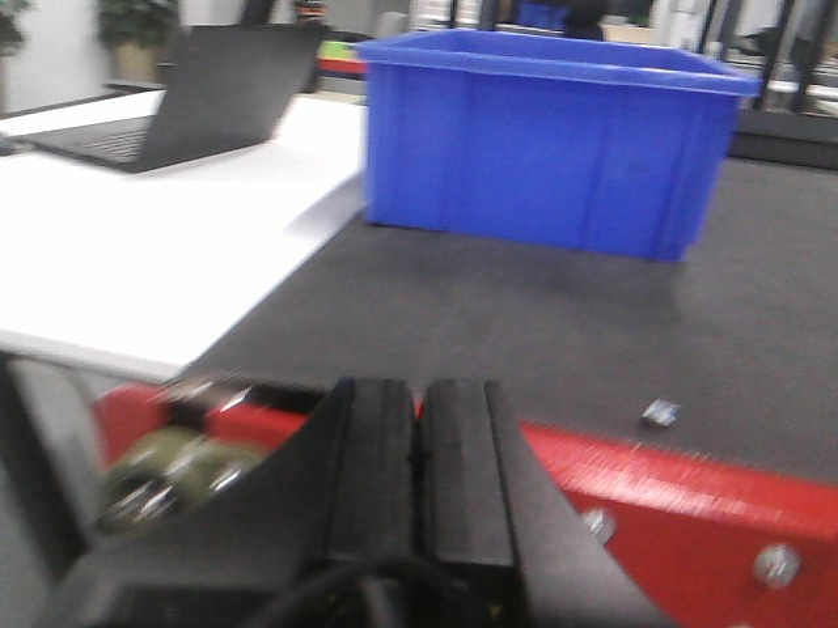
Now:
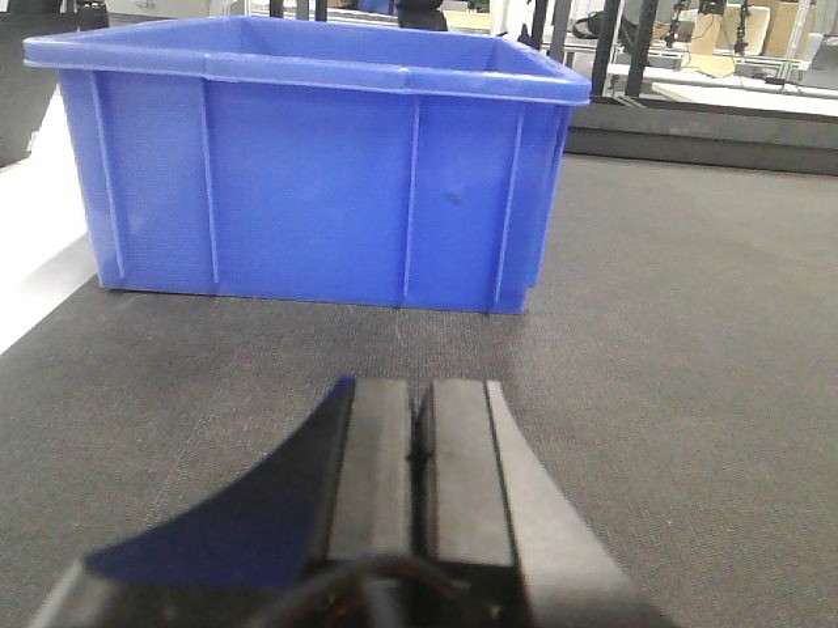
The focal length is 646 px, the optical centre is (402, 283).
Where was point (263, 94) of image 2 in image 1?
[504, 85]
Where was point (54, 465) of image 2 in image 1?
[375, 307]
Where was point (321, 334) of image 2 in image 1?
[526, 261]
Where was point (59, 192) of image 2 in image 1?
[307, 163]
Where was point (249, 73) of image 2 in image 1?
[498, 70]
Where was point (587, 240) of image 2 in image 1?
[740, 221]
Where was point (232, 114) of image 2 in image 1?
[479, 99]
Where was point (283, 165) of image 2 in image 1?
[510, 137]
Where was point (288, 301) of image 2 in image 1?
[498, 240]
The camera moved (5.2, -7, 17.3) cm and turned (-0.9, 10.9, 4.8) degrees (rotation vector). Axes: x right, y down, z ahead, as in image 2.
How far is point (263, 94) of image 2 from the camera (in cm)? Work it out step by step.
In image 1: (504, 85)
Lens distortion: small
Corrected for the turn = (504, 85) rotated by (0.9, -10.9, -4.8) degrees = (363, 73)
Parallax in x = 363 − 263 = 100 px
Pixels from centre = 363 − 402 = -39 px
Depth = (focal length × move right − pixels from centre × move ahead) ÷ parallax = (646 × 5.2 − (-39) × 17.3) ÷ 100 = (3359.2 − (-674.7)) ÷ 100 = 4033.9 ÷ 100 = 40.3 cm
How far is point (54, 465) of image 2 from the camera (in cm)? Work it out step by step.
In image 1: (375, 307)
Lens distortion: small
Corrected for the turn = (375, 307) rotated by (0.9, -10.9, -4.8) degrees = (251, 305)
Parallax in x = 251 − 54 = 197 px
Pixels from centre = 251 − 402 = -151 px
Depth = (focal length × move right − pixels from centre × move ahead) ÷ parallax = (646 × 5.2 − (-151) × 17.3) ÷ 197 = (3359.2 − (-2612.3)) ÷ 197 = 5971.5 ÷ 197 = 30.3 cm
